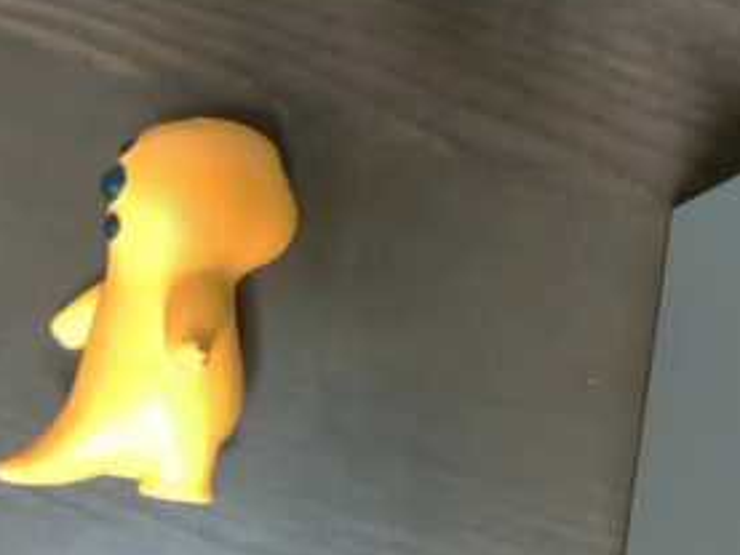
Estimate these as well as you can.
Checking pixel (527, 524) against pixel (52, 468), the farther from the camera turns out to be pixel (527, 524).
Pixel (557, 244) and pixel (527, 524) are 118 mm apart.
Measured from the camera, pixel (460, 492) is 353 mm away.
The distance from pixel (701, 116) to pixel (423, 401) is 177 mm.
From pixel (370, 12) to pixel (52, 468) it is 228 mm.
